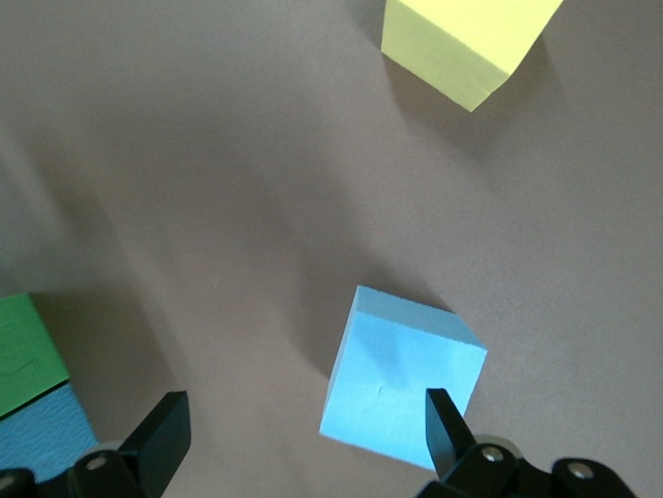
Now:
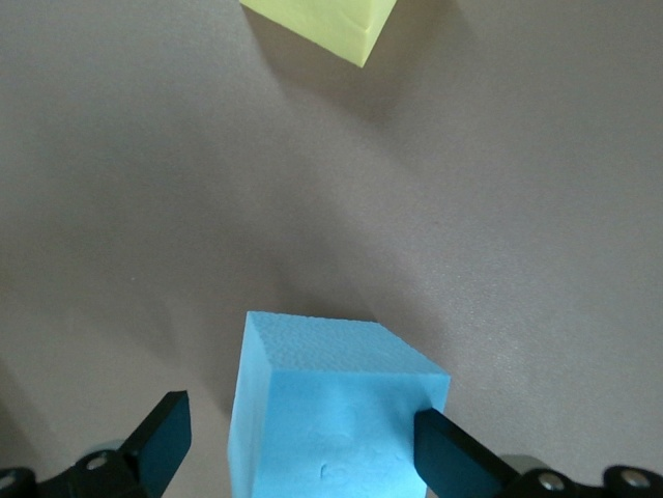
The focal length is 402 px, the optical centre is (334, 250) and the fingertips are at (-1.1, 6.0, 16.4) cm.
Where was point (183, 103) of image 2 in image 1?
[327, 125]
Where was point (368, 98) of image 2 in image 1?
[472, 136]
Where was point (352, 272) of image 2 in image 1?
[441, 271]
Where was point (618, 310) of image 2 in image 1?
[655, 329]
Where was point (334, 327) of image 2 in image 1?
[416, 307]
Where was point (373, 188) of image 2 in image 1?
[467, 207]
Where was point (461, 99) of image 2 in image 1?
[547, 145]
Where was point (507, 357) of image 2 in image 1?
[556, 354]
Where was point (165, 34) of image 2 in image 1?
[319, 71]
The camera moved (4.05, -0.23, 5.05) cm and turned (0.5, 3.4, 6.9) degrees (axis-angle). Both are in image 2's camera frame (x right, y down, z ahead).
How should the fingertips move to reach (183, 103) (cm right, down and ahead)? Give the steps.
In image 1: (327, 125)
Lens distortion: small
With the camera's turn undone = (327, 125) rotated by (-0.5, -3.4, -6.9) degrees = (288, 132)
Disparity in x = 288 - 183 = 105 px
Pixels from centre = 288 - 334 = -46 px
Depth = (focal length · move right - pixels from centre · move ahead) / disparity = (402 · 4.05 - (-46) · 5.05) / 105 = (1628.1 - (-232.3)) / 105 = 1860.4 / 105 = 17.7 cm
Right of the camera = (x - centre x) · depth / focal length = (183 - 334) · 17.7 / 402 = -6.6 cm
Down from the camera = (y - centre y) · depth / focal length = (103 - 250) · 17.7 / 402 = -6.5 cm
Offset = (right, down, depth) - fingertips = (-6.6, -6.5, 17.7) - (-1.1, 6.0, 16.4) = (-5.5, -12.5, 1.3) cm
Between the fingers? no
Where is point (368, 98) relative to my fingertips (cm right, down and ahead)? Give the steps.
In image 1: (472, 136)
Lens distortion: small
With the camera's turn undone = (472, 136) rotated by (-0.5, -3.4, -6.9) degrees = (432, 128)
Disparity in x = 432 - 368 = 64 px
Pixels from centre = 432 - 334 = 98 px
Depth = (focal length · move right - pixels from centre · move ahead) / disparity = (402 · 4.05 - 98 · 5.05) / 64 = (1628.1 - 494.9) / 64 = 1133.2 / 64 = 17.7 cm
Right of the camera = (x - centre x) · depth / focal length = (368 - 334) · 17.7 / 402 = 1.5 cm
Down from the camera = (y - centre y) · depth / focal length = (98 - 250) · 17.7 / 402 = -6.7 cm
Offset = (right, down, depth) - fingertips = (1.5, -6.7, 17.7) - (-1.1, 6.0, 16.4) = (2.6, -12.7, 1.3) cm
Between the fingers? no
